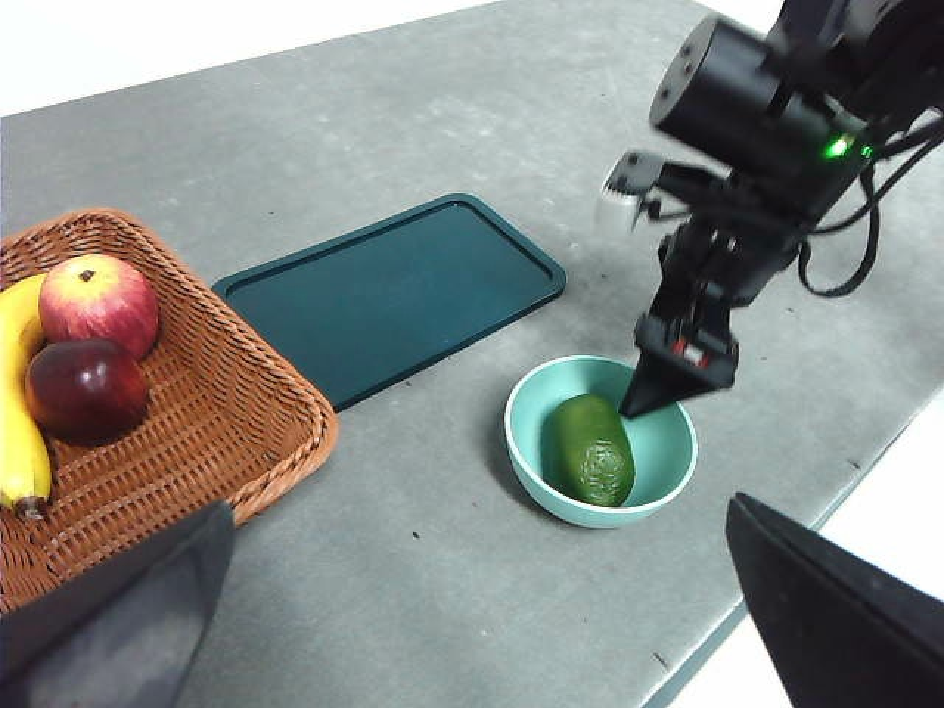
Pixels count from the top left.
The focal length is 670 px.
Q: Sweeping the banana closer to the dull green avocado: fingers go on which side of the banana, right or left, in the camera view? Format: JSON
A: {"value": "left"}
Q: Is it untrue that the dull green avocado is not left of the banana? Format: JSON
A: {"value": "no"}
